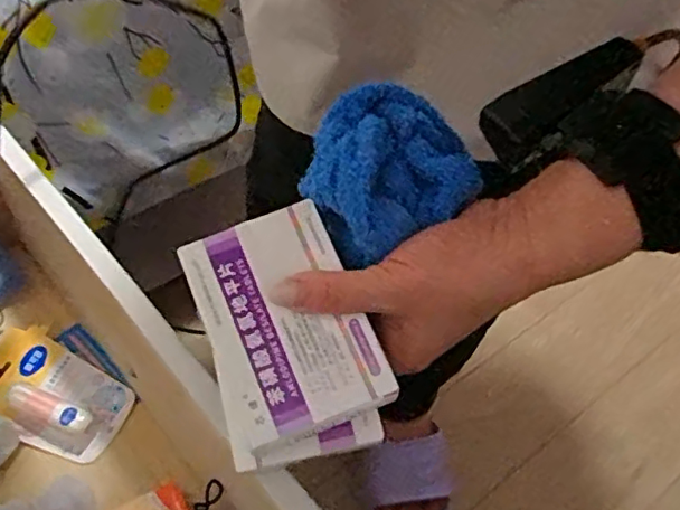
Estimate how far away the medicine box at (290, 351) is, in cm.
30.5
